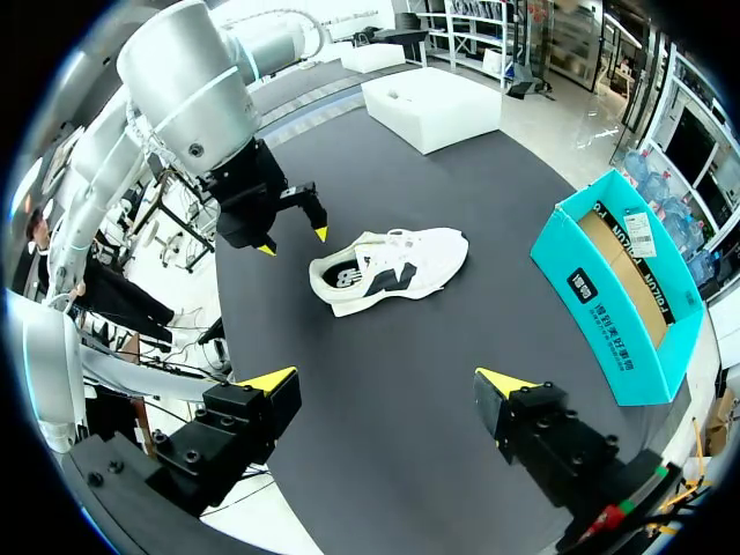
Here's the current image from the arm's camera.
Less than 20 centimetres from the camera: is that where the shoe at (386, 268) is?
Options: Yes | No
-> No
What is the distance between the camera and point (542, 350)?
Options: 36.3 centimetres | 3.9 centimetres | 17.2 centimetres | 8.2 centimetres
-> 36.3 centimetres
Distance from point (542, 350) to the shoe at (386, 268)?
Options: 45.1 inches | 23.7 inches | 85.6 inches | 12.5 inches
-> 12.5 inches
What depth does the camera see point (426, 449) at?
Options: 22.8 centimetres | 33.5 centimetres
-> 33.5 centimetres
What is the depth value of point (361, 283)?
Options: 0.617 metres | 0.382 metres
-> 0.382 metres
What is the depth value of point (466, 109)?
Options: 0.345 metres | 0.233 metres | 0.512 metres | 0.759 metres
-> 0.512 metres
